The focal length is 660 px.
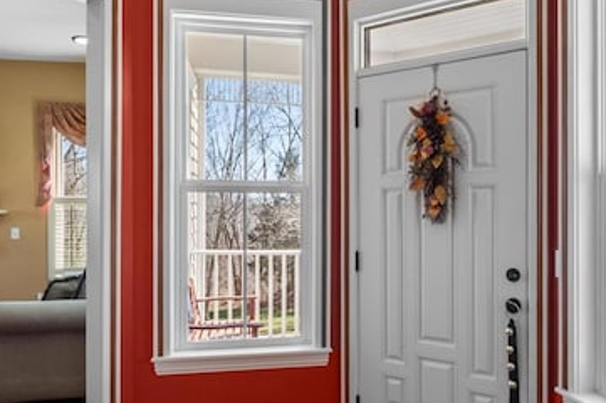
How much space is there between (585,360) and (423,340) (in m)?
0.93

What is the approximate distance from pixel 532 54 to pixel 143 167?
6.66ft

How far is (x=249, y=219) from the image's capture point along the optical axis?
147 inches

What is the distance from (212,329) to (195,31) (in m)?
1.67

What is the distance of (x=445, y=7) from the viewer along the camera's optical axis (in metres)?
3.36

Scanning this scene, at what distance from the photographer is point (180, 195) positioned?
365 centimetres

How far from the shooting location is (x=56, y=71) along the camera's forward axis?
7.76 meters

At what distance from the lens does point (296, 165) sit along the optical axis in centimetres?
378

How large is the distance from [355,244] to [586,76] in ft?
4.98

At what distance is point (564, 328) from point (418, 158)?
1.09m

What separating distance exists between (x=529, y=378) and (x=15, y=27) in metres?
5.79

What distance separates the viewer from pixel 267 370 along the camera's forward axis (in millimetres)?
3620

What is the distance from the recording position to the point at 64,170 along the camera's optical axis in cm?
781

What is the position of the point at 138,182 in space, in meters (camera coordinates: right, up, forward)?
(-0.85, 0.10, 3.51)

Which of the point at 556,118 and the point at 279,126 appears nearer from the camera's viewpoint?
the point at 556,118

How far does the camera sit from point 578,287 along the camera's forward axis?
263cm

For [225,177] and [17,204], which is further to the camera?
[17,204]

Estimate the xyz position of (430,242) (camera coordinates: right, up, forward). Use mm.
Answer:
(664, -214, 3356)

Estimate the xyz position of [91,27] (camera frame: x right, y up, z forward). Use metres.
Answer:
(-1.07, 0.88, 3.44)

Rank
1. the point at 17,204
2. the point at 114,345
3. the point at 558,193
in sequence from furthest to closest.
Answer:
1. the point at 17,204
2. the point at 114,345
3. the point at 558,193

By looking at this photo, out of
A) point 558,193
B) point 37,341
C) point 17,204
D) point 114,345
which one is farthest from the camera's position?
point 17,204

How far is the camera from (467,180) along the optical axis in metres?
3.22

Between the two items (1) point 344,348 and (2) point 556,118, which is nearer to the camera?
(2) point 556,118
